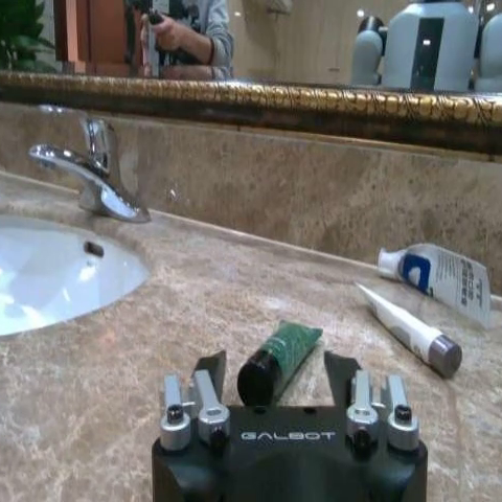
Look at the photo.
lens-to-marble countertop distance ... 217 mm
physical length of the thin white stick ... 107 mm
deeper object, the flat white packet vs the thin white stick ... the flat white packet
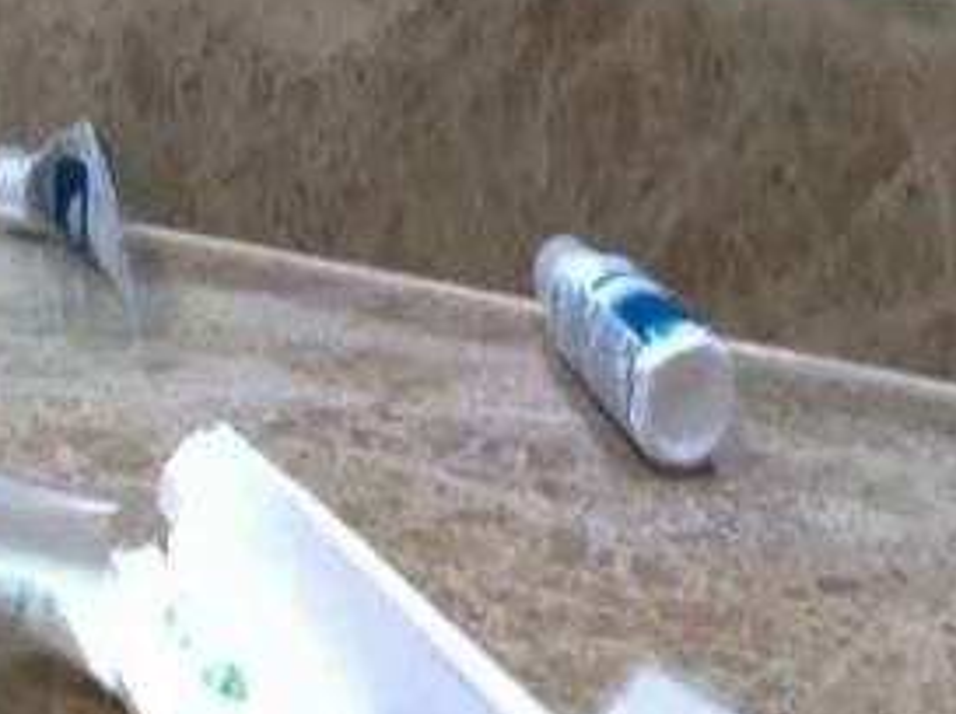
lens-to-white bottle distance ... 381 mm
